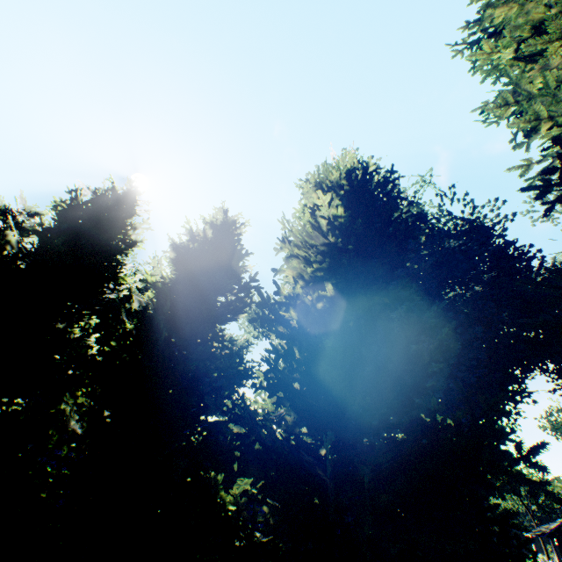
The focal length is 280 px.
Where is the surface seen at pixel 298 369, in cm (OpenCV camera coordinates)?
(41, 210, 668)

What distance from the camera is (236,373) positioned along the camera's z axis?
24.9ft

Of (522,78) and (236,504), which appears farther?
(522,78)

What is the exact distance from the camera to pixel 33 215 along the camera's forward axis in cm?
1316

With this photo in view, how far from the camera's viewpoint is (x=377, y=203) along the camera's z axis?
1151 cm

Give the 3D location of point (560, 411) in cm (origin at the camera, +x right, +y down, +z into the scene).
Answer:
(3356, 1565, 3372)

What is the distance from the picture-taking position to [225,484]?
1317 centimetres

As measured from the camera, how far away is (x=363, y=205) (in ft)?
33.0

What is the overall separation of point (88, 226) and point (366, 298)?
35.4ft

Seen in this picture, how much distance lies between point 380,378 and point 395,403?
2.69 ft

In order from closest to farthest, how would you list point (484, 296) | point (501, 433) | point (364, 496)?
point (364, 496) < point (501, 433) < point (484, 296)

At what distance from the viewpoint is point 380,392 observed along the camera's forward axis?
693 cm

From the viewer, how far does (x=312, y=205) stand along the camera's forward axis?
11773 millimetres

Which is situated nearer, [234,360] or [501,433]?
[501,433]

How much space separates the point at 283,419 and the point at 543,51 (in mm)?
12972

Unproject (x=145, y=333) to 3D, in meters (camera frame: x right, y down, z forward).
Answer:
(-3.45, 1.33, 7.14)

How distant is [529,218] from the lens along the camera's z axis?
27.9 meters

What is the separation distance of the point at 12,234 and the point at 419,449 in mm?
12841

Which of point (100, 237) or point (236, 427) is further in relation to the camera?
point (100, 237)

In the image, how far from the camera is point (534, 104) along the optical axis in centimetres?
646

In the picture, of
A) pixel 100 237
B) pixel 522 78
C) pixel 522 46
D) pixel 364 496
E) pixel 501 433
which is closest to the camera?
pixel 364 496

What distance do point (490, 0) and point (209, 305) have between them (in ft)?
42.5

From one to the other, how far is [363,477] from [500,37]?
16.2m
